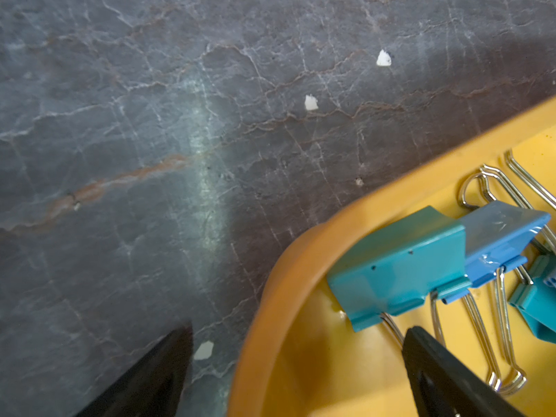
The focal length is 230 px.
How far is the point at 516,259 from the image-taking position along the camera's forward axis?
0.323 ft

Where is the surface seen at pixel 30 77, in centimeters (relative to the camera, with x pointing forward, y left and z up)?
(9.7, 9.4, 4.7)

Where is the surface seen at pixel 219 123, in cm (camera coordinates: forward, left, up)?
(10.7, 2.6, 3.5)

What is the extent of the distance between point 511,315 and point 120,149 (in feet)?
0.70

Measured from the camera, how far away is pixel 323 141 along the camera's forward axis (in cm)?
11.4

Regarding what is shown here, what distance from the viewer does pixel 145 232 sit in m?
0.10

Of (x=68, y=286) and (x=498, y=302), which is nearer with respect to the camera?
(x=68, y=286)

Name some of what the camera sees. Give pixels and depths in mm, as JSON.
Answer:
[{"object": "teal clip", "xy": [399, 267], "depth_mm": 87}]

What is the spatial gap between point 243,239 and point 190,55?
0.262ft

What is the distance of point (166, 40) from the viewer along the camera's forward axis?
4.11 inches

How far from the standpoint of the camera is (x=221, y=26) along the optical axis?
10.8 cm

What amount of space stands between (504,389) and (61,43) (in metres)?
0.26

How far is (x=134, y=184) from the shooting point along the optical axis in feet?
0.33

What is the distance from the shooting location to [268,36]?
0.364 ft

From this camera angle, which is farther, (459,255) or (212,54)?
(212,54)

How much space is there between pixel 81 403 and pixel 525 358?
21.9 centimetres

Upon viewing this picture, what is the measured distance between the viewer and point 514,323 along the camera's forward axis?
0.12 metres
